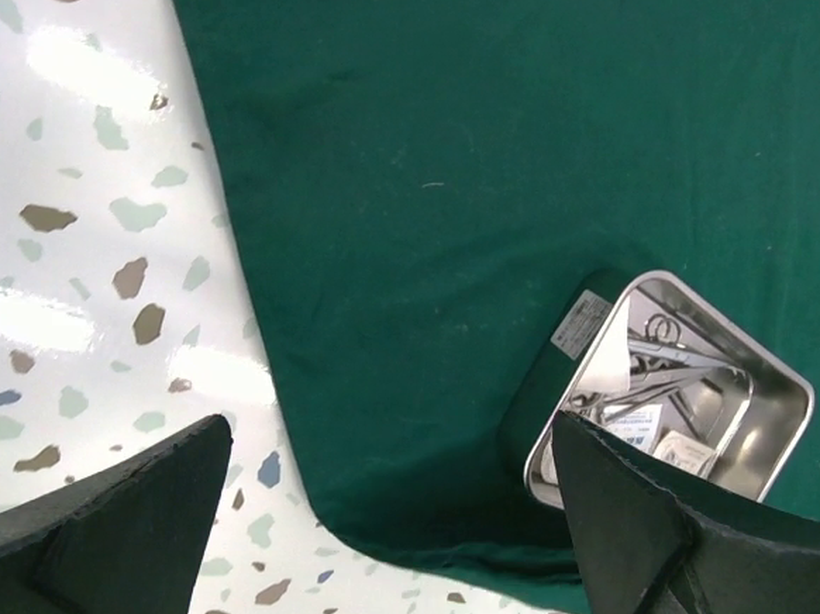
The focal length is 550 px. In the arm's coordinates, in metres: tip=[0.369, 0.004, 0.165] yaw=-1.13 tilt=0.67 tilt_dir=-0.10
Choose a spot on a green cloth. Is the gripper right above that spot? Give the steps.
Green cloth: pixel (438, 152)
Spot straight below the gripper: (291, 303)
Error right in the picture ≈ 0.082 m
Error up in the picture ≈ 0.076 m
Picture right, in the arm's axes = (cos(yaw), sin(yaw)) = (cos(-1.13), sin(-1.13)) = (0.427, -0.904)
Picture up, in the arm's axes = (-sin(yaw), cos(yaw)) = (0.904, 0.427)
Move = error right · picture right + error up · picture up = 0.082 · (0.427, -0.904) + 0.076 · (0.904, 0.427) = (0.104, -0.042) m
Target = tip + move = (0.369, 0.004) + (0.104, -0.042) = (0.473, -0.038) m
Distance to move = √(0.104² + (-0.042)²) = 0.112 m
Lined up (within 0.02 m)? 0.112 ≥ 0.02, so no
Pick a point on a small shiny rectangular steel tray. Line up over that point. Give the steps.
Small shiny rectangular steel tray: pixel (748, 410)
Spot straight below the gripper: (291, 303)
Error right in the picture ≈ 0.375 m
Error up in the picture ≈ -0.125 m
Picture right, in the arm's axes = (cos(yaw), sin(yaw)) = (cos(-1.13), sin(-1.13)) = (0.427, -0.904)
Picture up, in the arm's axes = (-sin(yaw), cos(yaw)) = (0.904, 0.427)
Move = error right · picture right + error up · picture up = 0.375 · (0.427, -0.904) + (-0.125) · (0.904, 0.427) = (0.047, -0.392) m
Target = tip + move = (0.369, 0.004) + (0.047, -0.392) = (0.416, -0.388) m
Distance to move = √(0.047² + (-0.392)²) = 0.395 m
Already lined up (within 0.02 m)? 0.395 ≥ 0.02, so no
